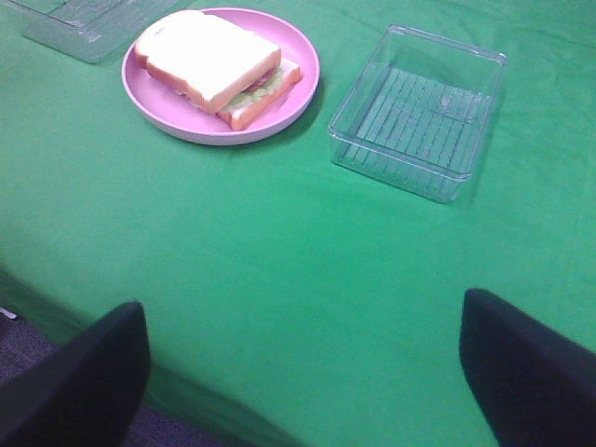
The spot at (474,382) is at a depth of 11.4 centimeters.
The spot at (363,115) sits 50.3 centimeters from the camera.
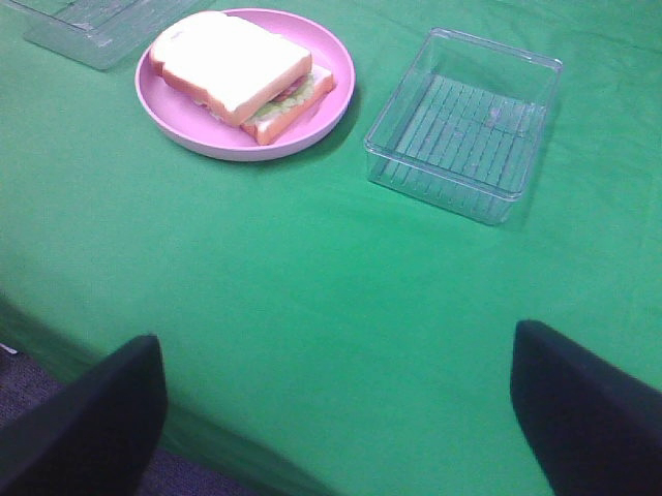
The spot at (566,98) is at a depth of 53.9 centimeters.
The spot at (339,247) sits 41.9 centimeters from the camera.
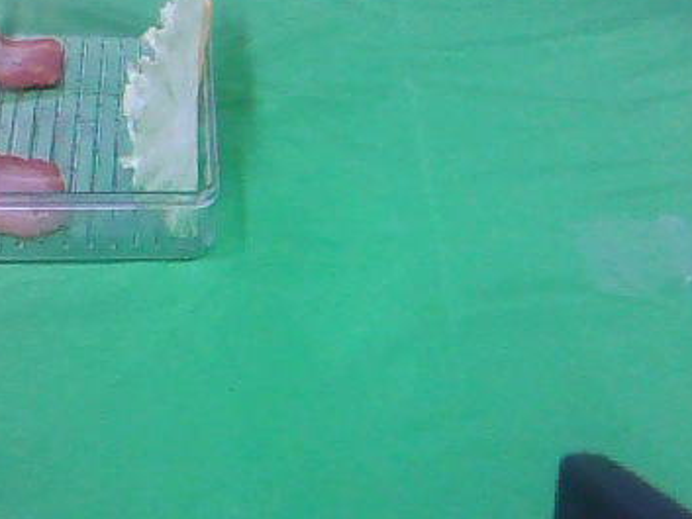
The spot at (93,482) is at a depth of 37.7 centimeters.
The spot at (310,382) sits 42.1 centimeters from the camera.
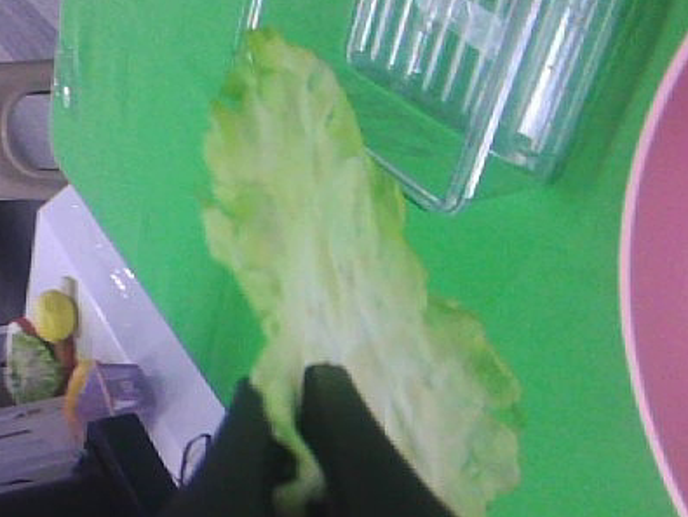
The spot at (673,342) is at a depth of 23.2 centimeters.
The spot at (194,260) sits 48.9 centimeters from the camera.
